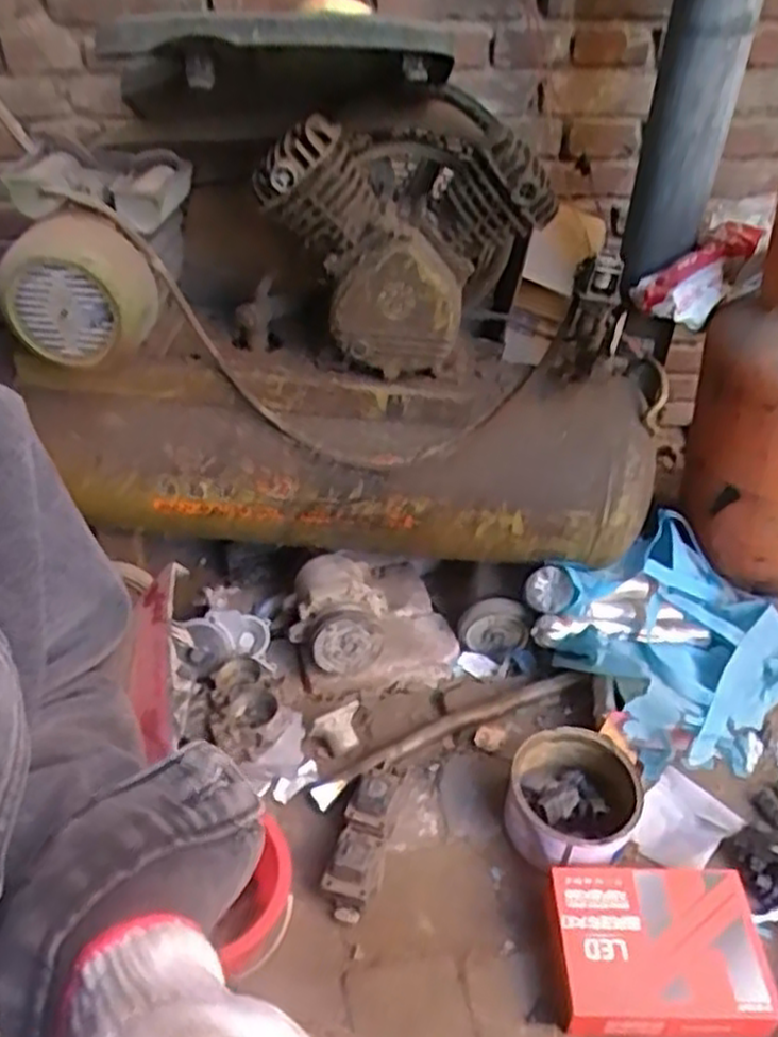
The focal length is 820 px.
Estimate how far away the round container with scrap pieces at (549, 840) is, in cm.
97.9
